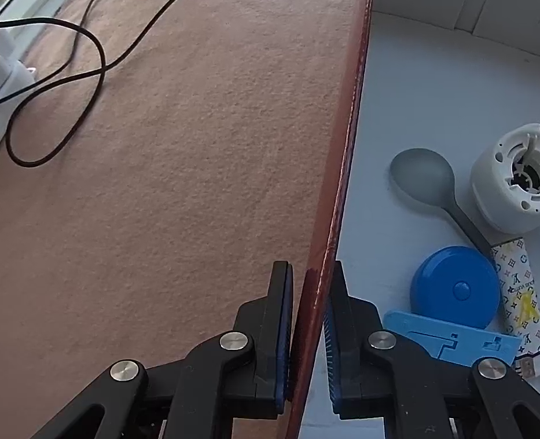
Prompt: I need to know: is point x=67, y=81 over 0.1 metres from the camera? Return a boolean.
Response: True

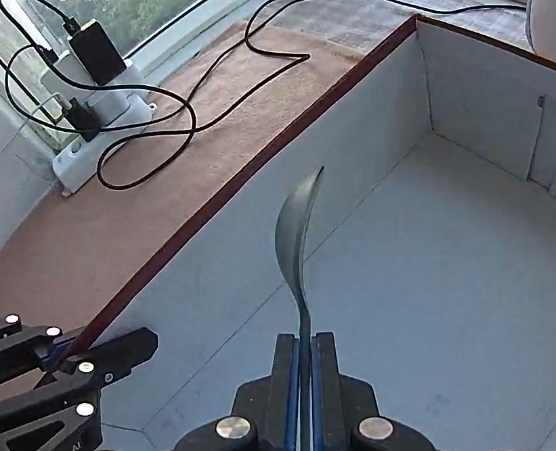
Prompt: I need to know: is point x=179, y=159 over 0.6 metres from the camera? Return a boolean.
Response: False

